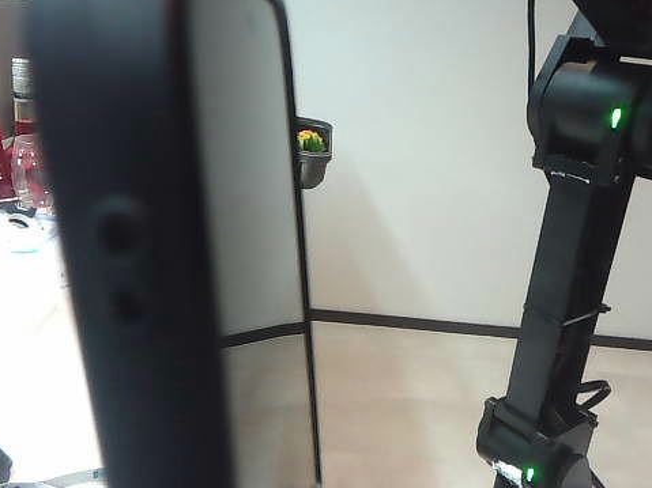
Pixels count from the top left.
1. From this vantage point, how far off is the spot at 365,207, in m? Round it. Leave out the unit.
2.3
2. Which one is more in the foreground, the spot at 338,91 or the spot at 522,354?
spot at 522,354
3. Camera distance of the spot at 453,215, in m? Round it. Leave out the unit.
2.3
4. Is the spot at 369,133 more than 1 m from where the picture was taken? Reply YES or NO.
YES.
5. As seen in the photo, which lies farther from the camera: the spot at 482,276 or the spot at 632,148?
spot at 482,276
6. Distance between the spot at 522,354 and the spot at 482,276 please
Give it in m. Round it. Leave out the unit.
2.0
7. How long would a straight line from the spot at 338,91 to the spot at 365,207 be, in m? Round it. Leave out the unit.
0.4
